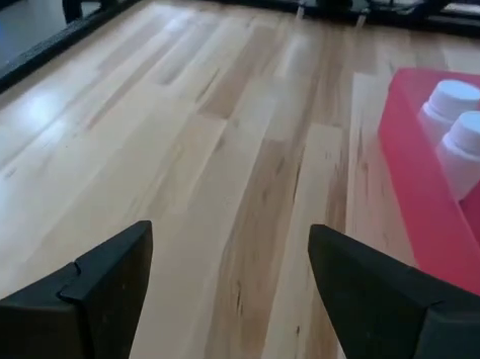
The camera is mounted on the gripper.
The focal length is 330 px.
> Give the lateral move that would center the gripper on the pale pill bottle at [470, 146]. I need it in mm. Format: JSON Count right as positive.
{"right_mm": 195}
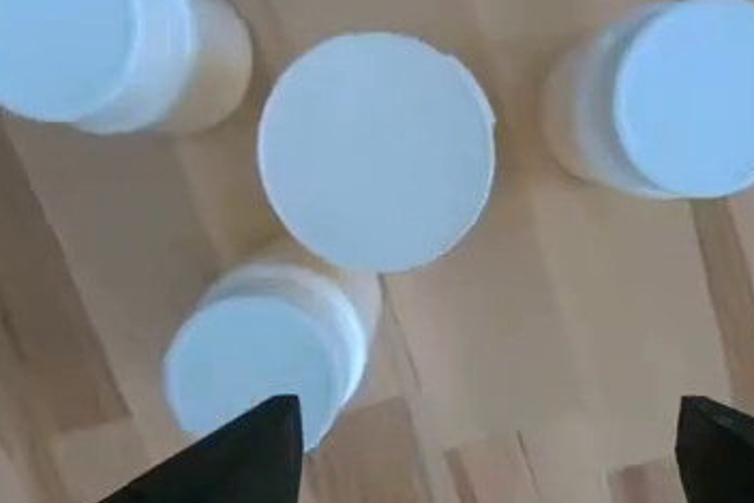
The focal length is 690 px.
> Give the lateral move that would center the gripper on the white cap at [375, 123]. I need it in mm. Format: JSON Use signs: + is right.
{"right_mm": -21}
